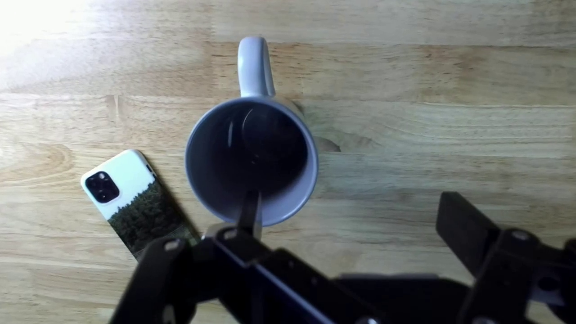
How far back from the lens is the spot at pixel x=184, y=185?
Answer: Its depth is about 34.9 centimetres.
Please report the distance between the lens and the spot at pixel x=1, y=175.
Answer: The spot at pixel x=1, y=175 sits about 35.7 centimetres away.
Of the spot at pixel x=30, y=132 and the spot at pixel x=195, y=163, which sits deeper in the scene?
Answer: That's the spot at pixel x=30, y=132.
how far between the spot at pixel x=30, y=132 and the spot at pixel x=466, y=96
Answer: Straight line: 43.6 centimetres.
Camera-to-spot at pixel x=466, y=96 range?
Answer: It's about 31.0 centimetres away.
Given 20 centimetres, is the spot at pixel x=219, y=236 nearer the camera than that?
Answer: yep
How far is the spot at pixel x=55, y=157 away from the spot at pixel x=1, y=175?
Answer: Estimated: 6.9 centimetres.
